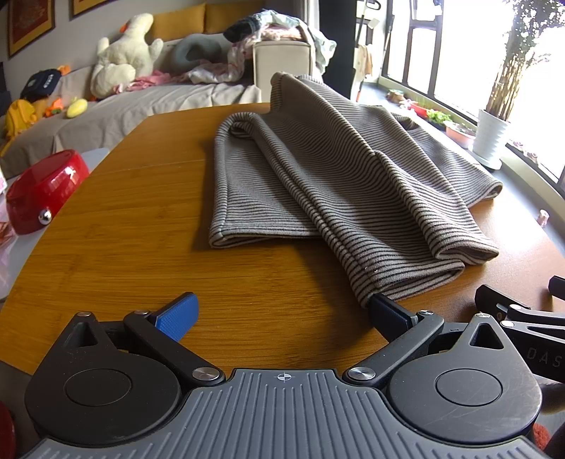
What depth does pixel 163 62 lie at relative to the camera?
3.937 ft

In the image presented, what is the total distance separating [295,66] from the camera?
2.998 feet

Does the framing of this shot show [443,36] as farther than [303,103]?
Yes

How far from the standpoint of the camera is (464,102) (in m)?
1.96

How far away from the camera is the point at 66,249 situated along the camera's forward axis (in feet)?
0.59

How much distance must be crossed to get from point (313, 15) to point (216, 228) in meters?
1.46

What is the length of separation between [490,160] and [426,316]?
6.746ft

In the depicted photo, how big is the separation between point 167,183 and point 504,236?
35.5cm

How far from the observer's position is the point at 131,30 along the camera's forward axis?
1053 millimetres

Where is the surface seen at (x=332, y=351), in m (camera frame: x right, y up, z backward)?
(0.026, -0.063, -0.130)

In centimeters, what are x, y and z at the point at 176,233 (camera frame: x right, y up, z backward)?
(-8.5, 0.0, -19.8)

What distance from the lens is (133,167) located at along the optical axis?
0.29 m

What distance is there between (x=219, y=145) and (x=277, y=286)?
0.673ft

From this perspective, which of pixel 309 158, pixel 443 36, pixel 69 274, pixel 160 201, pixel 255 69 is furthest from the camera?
pixel 443 36

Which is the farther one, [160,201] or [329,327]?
[160,201]

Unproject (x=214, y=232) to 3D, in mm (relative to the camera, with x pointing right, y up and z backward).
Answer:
(-48, 0, -181)

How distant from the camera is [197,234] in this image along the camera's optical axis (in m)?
0.20

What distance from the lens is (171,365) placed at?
6.5 centimetres

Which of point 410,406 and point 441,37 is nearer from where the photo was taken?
point 410,406

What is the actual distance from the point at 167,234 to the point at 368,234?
0.15 m

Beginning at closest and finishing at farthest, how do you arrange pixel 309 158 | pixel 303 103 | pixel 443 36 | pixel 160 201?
pixel 160 201 → pixel 309 158 → pixel 303 103 → pixel 443 36

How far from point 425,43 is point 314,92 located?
3.37 meters

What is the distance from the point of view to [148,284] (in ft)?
0.52
